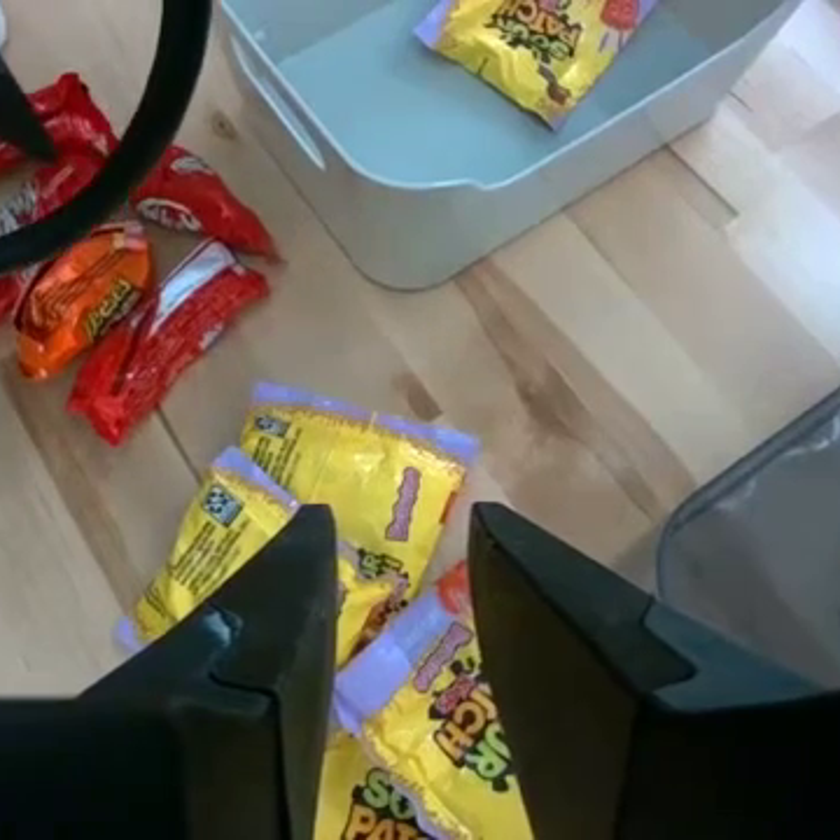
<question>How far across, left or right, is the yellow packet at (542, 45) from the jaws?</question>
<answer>right by 6.8 cm</answer>
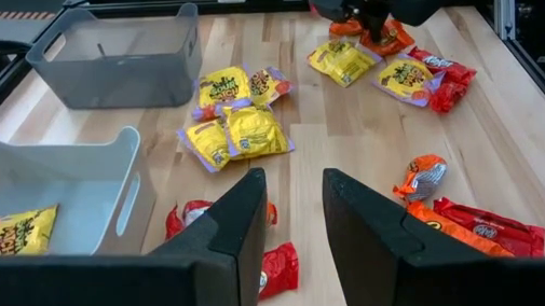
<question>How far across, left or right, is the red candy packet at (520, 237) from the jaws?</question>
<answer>right by 20.4 cm</answer>
